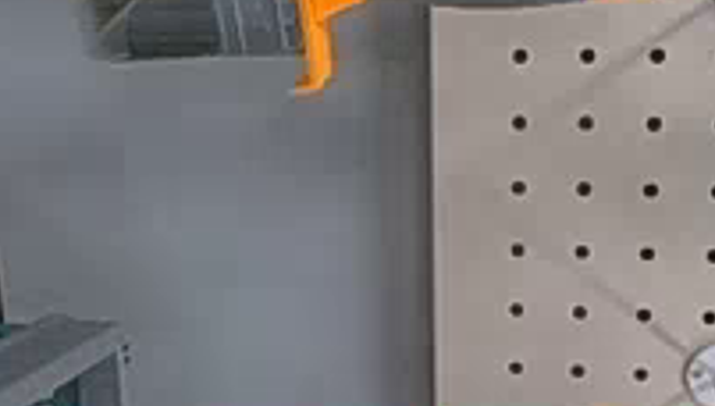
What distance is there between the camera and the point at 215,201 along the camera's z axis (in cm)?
41.3

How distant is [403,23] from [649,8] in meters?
0.113

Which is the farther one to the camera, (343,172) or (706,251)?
(343,172)

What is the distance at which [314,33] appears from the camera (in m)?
0.286

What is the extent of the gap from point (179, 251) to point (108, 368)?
12.5 cm

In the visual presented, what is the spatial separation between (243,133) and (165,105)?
44 mm

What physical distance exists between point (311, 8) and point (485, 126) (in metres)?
0.101

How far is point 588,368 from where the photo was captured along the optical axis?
0.352 m

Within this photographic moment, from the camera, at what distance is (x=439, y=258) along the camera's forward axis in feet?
1.178

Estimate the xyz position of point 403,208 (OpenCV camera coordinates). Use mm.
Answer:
(24, 3, 387)

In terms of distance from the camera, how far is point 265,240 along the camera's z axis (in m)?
0.410

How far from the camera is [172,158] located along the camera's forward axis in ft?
1.358

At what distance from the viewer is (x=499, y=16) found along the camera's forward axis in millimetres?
329

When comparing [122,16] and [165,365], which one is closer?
[122,16]

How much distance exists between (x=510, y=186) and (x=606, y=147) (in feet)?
0.149

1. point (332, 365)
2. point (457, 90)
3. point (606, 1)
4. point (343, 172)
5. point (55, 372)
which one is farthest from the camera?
point (332, 365)

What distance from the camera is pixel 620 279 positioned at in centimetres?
33.9

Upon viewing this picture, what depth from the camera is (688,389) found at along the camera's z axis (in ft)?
1.121

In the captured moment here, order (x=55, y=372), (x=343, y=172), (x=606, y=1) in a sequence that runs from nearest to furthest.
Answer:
(x=55, y=372) → (x=606, y=1) → (x=343, y=172)

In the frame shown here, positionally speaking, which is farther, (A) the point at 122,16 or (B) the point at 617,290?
(B) the point at 617,290

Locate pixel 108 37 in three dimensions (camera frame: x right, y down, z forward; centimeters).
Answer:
(-9.1, -6.2, 29.7)

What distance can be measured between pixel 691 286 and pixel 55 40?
339mm

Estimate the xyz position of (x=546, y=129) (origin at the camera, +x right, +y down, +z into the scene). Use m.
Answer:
(0.083, -0.032, 0.334)
